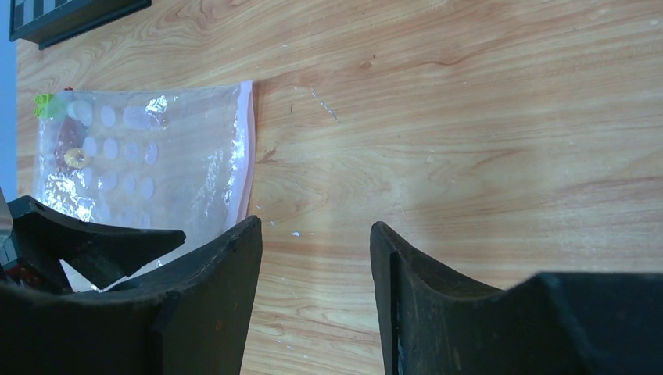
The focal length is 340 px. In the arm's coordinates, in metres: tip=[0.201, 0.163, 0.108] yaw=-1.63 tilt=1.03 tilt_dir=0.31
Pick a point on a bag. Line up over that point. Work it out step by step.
Bag: at (156, 164)
Spot straight below the gripper: (392, 216)
Error right in the picture ≈ -0.276 m
Error up in the picture ≈ 0.054 m
Picture right, in the arm's axes = (cos(yaw), sin(yaw)) = (cos(-1.63), sin(-1.63)) = (-0.059, -0.998)
Picture up, in the arm's axes = (-sin(yaw), cos(yaw)) = (0.998, -0.059)
Move = error right × picture right + error up × picture up = -0.276 × (-0.059, -0.998) + 0.054 × (0.998, -0.059) = (0.070, 0.272) m
Target = tip + move = (0.201, 0.163) + (0.070, 0.272) = (0.271, 0.435) m
Distance to move = √(0.070² + 0.272²) = 0.281 m
Lined up before moving (within 0.02 m)? 0.281 ≥ 0.02, so no
